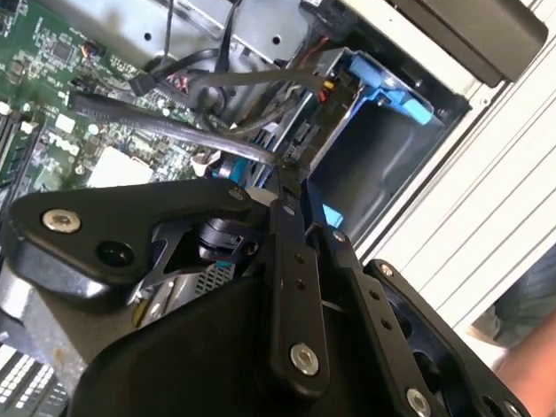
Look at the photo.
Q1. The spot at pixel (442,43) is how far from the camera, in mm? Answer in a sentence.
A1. Along the camera's viewing axis, the spot at pixel (442,43) is 155 mm out.

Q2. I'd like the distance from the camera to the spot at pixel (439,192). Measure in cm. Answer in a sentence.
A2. The spot at pixel (439,192) has a depth from the camera of 36.6 cm.

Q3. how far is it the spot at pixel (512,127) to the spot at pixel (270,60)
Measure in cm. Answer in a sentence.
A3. The vector from the spot at pixel (512,127) to the spot at pixel (270,60) has a length of 26.8 cm.

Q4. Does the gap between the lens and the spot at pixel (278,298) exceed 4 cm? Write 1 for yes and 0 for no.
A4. 1

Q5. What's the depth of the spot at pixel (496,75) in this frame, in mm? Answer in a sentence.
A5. The spot at pixel (496,75) sits 161 mm from the camera.

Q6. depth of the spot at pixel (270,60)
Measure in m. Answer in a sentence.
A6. Relative to the camera, the spot at pixel (270,60) sits at a depth of 0.218 m.

